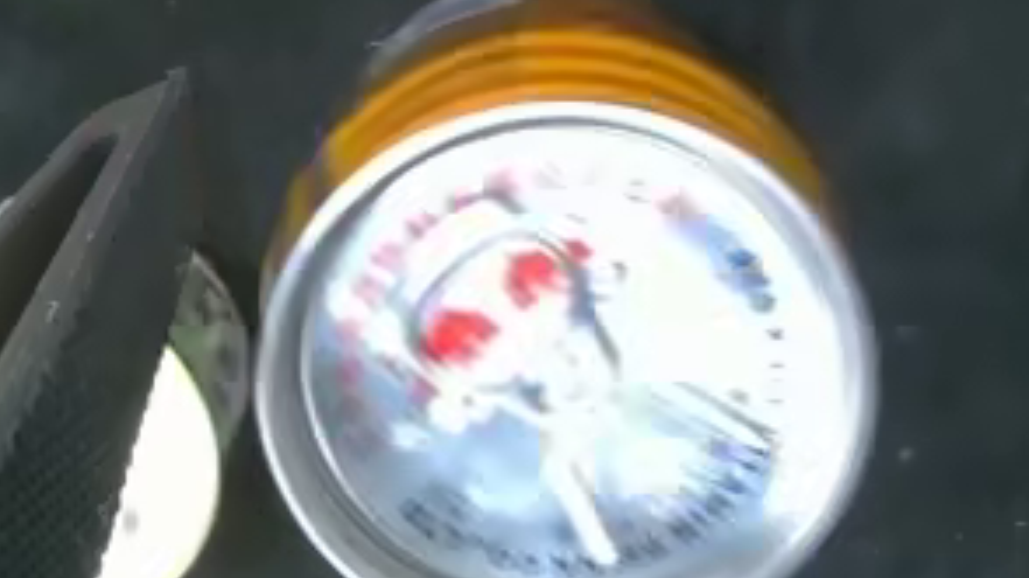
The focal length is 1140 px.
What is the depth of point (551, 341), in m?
0.112
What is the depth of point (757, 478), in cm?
11.4
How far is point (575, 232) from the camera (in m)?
0.108
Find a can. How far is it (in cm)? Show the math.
Position in the image: (565, 397)
Endpoints: (326, 141), (806, 555)
Size in the image = √((806 - 326)² + (555 - 141)²) = 634 px
Real size ≈ 6.3 cm
Distance from the camera = focal length × real size / size in the image = 1140 × 6.3 / 634 = 11.3 cm
